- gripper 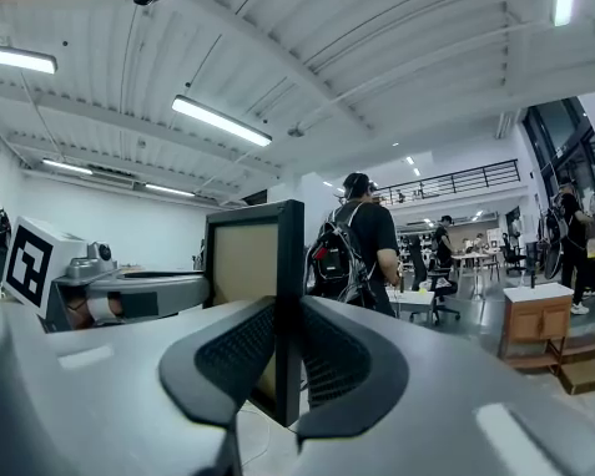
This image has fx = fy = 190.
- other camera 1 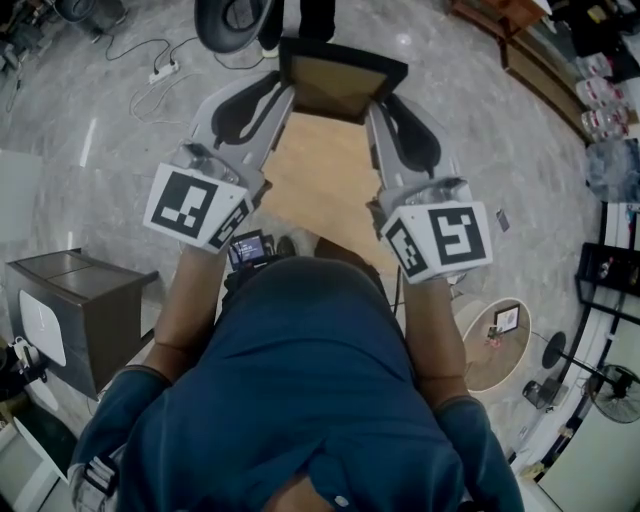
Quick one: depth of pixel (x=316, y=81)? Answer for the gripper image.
About 1.40 m.
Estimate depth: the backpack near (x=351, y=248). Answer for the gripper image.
About 0.92 m.
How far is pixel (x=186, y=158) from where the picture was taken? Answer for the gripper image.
About 3.17 m.
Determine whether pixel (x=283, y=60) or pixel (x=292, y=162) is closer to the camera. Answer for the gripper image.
Pixel (x=283, y=60).
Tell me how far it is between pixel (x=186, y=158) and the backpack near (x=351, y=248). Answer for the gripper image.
About 3.68 m.
